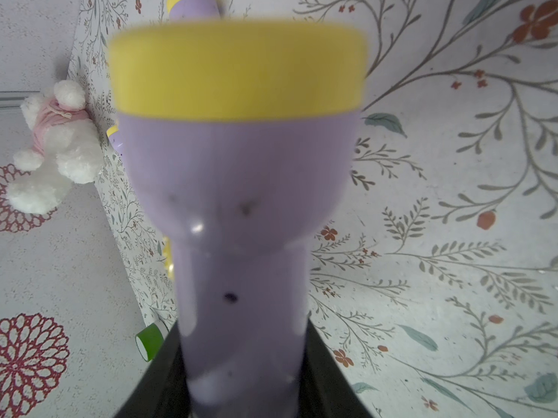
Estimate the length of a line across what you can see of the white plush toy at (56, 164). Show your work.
Real span ≈ 25.3 cm
Edges: (49, 211), (70, 80)
Span in pixels = √((70 - 49)² + (211 - 80)²) = 133 px
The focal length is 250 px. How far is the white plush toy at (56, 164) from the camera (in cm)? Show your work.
Distance = focal length × real span / span in pixels = 250 × 25.3 / 133 = 47.6 cm
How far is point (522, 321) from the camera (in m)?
0.148
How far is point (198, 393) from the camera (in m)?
0.072
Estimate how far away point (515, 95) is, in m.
0.127
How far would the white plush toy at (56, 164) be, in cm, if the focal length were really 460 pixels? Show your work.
Distance = focal length × real span / span in pixels = 460 × 25.3 / 133 = 87.5 cm
